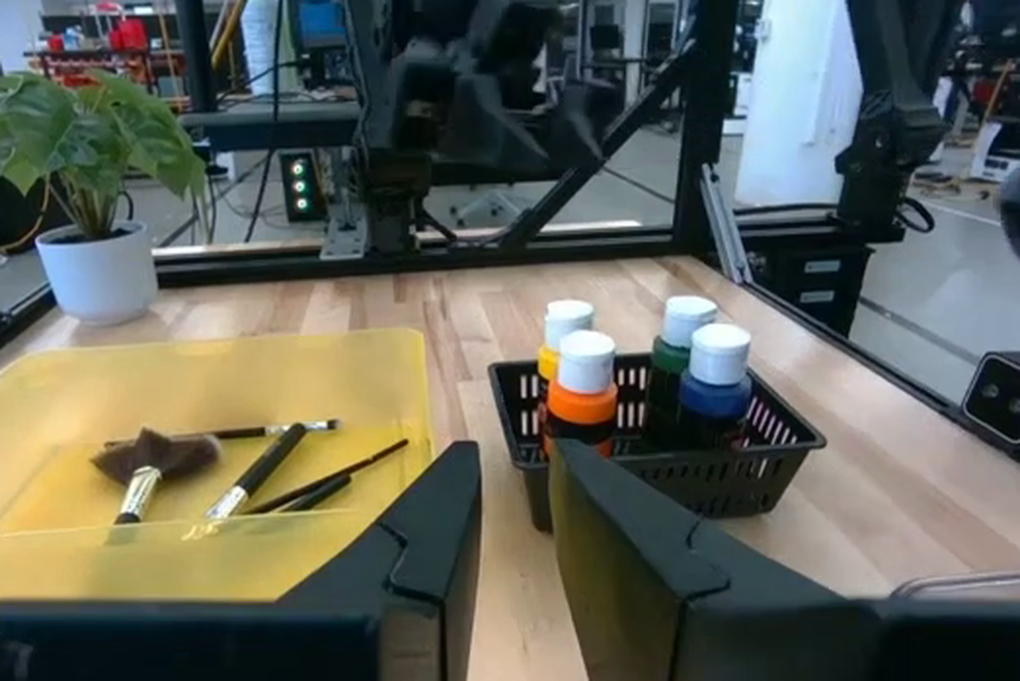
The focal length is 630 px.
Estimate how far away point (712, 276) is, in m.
0.695
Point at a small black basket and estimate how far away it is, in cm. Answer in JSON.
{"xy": [730, 482], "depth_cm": 31.7}
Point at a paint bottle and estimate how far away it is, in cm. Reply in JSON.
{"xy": [582, 404], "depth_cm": 30.3}
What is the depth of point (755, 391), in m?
0.361
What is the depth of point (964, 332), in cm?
252.1
